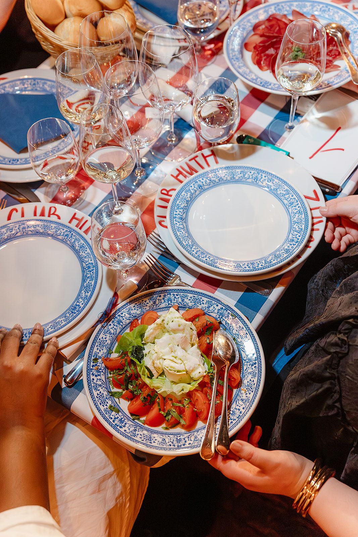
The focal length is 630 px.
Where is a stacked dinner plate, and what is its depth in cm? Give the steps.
Position in the image: (240, 212)
Endpoints: (154, 209), (323, 219)
Span in the image = √((323 - 154)² + (219 - 209)²) = 169 px
True span ≈ 27.7 cm
Depth = focal length · true span / span in the image = 630 · 27.7 / 169 = 103.3 cm
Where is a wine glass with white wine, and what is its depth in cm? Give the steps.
Position in the image: (301, 60)
Endpoints: (288, 130), (308, 18)
Span in the image = √((308 - 288)² + (130 - 18)²) = 114 px
True span ≈ 19.8 cm
Depth = focal length · true span / span in the image = 630 · 19.8 / 114 = 109.4 cm
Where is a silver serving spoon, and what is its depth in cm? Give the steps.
Position in the image: (211, 419)
Endpoints: (206, 460), (219, 330)
Span in the image = √((219 - 206)² + (460 - 330)²) = 131 px
True span ≈ 17.4 cm
Depth = focal length · true span / span in the image = 630 · 17.4 / 131 = 83.7 cm
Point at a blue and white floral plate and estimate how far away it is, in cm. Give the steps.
Position in the image: (157, 434)
Endpoints: (89, 404), (255, 336)
Span in the image = √((255 - 89)² + (404 - 336)²) = 179 px
True span ≈ 25.2 cm
Depth = focal length · true span / span in the image = 630 · 25.2 / 179 = 88.7 cm
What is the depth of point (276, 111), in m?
1.17
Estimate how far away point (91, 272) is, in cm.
97.9
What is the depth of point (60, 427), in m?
0.99
